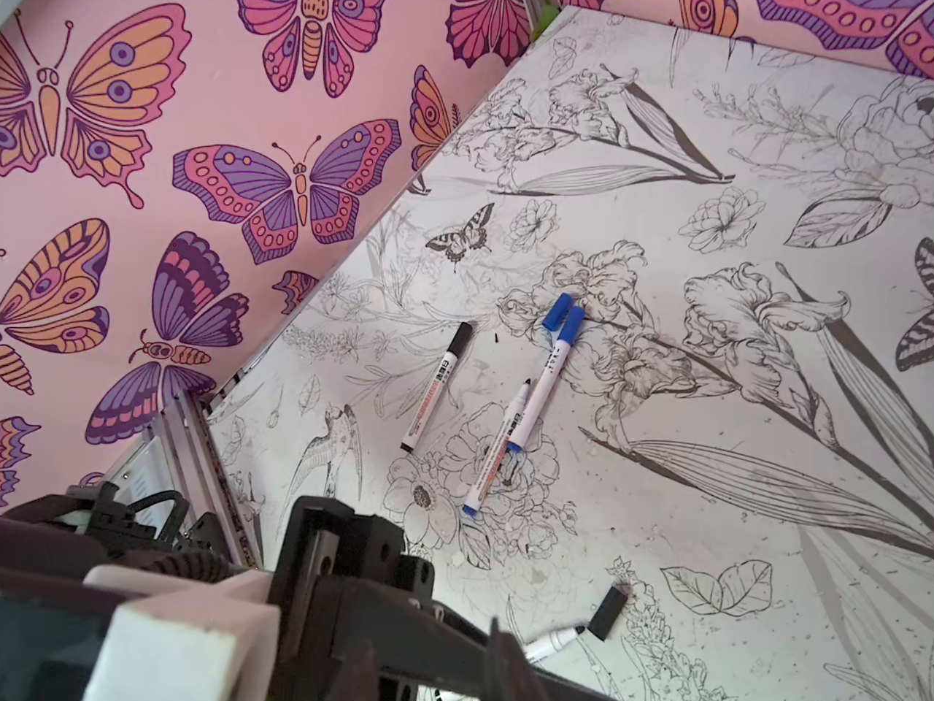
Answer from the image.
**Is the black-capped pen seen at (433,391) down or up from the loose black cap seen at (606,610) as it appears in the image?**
up

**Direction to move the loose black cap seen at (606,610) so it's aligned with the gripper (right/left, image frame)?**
left

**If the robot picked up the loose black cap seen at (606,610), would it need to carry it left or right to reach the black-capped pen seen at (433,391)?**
left

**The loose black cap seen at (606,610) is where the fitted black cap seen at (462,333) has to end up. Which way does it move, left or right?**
right

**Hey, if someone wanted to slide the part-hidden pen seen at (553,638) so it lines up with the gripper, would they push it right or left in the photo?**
left

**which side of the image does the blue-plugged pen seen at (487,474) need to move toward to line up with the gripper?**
left

